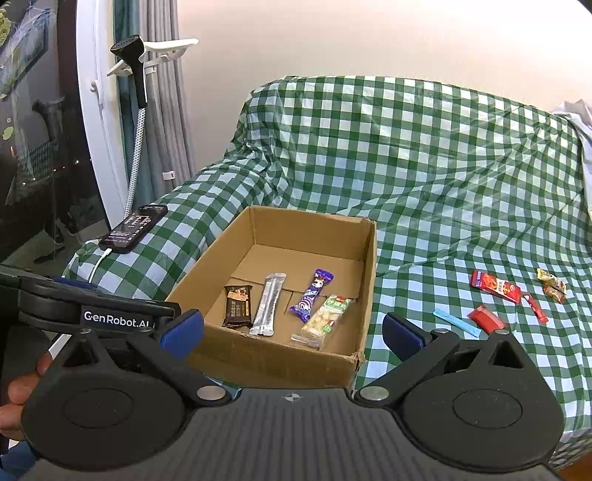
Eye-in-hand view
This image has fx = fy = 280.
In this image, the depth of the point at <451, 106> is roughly 63.6 cm.
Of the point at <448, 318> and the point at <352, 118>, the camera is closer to the point at <448, 318>.
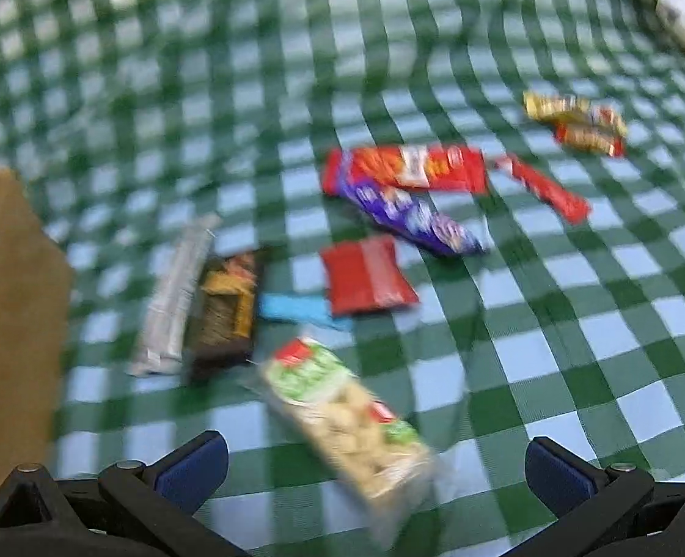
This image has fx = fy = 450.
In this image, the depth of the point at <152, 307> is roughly 32.7 cm.
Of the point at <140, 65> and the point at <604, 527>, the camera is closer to the point at <604, 527>.
